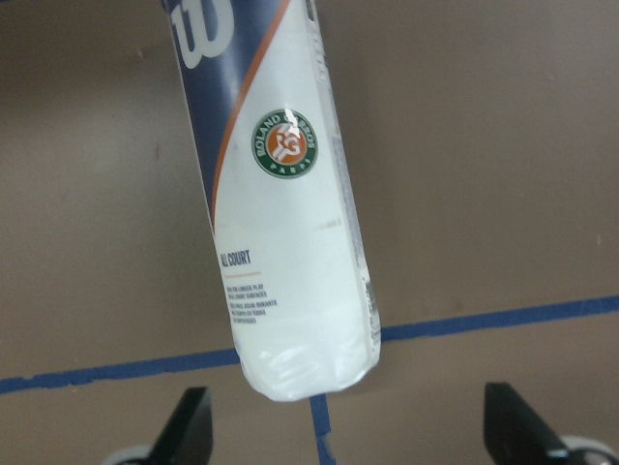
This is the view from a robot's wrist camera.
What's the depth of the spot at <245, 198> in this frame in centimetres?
20.6 centimetres.
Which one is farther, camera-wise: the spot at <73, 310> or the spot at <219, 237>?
The spot at <73, 310>.
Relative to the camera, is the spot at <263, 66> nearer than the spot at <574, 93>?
Yes.
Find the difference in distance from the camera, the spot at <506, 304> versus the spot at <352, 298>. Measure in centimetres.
6.2 centimetres.
